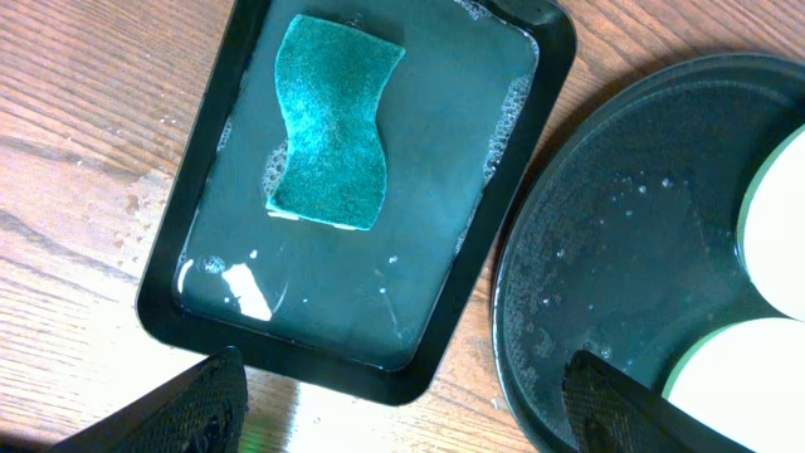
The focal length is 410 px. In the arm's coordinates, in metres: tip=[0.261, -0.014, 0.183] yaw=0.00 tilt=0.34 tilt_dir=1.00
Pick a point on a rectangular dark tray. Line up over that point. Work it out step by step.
Rectangular dark tray: at (189, 331)
Where the gripper would land: (352, 229)
Offset right in the picture ≈ -0.104 m
Offset up in the picture ≈ -0.061 m
Picture right, in the arm's axes = (cos(yaw), sin(yaw)) = (cos(0.00), sin(0.00)) = (1.000, 0.000)
Picture up, in the arm's axes = (-sin(yaw), cos(yaw)) = (0.000, 1.000)
Move = offset right × picture right + offset up × picture up = -0.104 × (1.000, 0.000) + (-0.061) × (0.000, 1.000) = (-0.104, -0.061) m
New position = tip + move = (0.261, -0.014) + (-0.104, -0.061) = (0.157, -0.075) m
Length of the move = √((-0.104)² + (-0.061)²) = 0.121 m
Lined up before moving (within 0.02 m)? 0.121 ≥ 0.02, so no
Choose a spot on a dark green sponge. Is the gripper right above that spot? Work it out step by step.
Dark green sponge: at (336, 63)
Where the gripper would land: (352, 229)
Offset right in the picture ≈ -0.010 m
Offset up in the picture ≈ 0.103 m
Picture right, in the arm's axes = (cos(yaw), sin(yaw)) = (cos(0.00), sin(0.00)) = (1.000, 0.000)
Picture up, in the arm's axes = (-sin(yaw), cos(yaw)) = (0.000, 1.000)
Move = offset right × picture right + offset up × picture up = -0.010 × (1.000, 0.000) + 0.103 × (0.000, 1.000) = (-0.010, 0.103) m
New position = tip + move = (0.261, -0.014) + (-0.010, 0.103) = (0.251, 0.089) m
Length of the move = √((-0.010)² + 0.103²) = 0.103 m
Lined up (within 0.02 m)? 0.103 ≥ 0.02, so no
